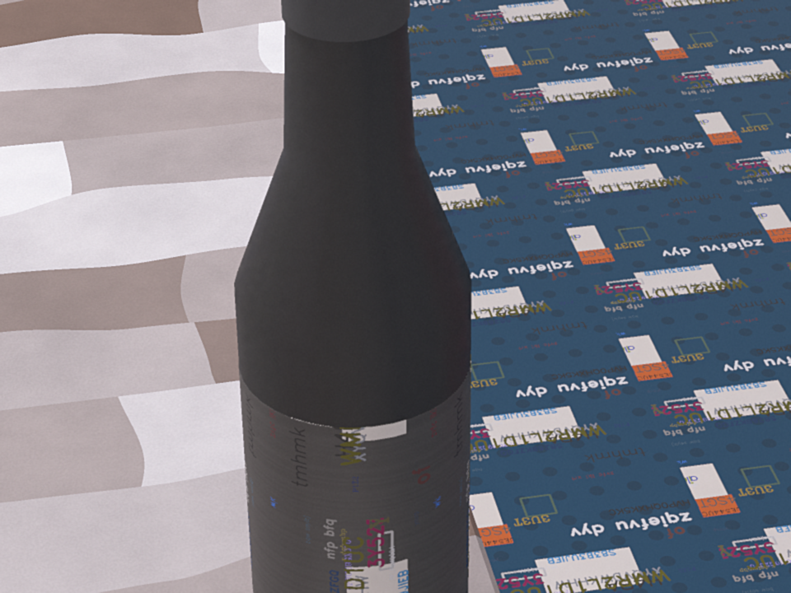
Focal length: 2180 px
Q1. Depth reading at the spot at pixel x=446, y=1 (centimeters)? No need to be exact.
A1. It's roughly 297 cm from the lens.

Q2. Depth reading at the spot at pixel x=662, y=387 (centimeters)? No need to be exact.
A2. It's roughly 224 cm from the lens.

Q3. Depth reading at the spot at pixel x=30, y=568 (centimeters)? No need to be exact.
A3. It's roughly 67 cm from the lens.

Q4. Depth reading at the spot at pixel x=572, y=519 (centimeters)? No need to be exact.
A4. It's roughly 207 cm from the lens.

Q5. Depth reading at the spot at pixel x=98, y=211 (centimeters)? No need to be exact.
A5. It's roughly 84 cm from the lens.

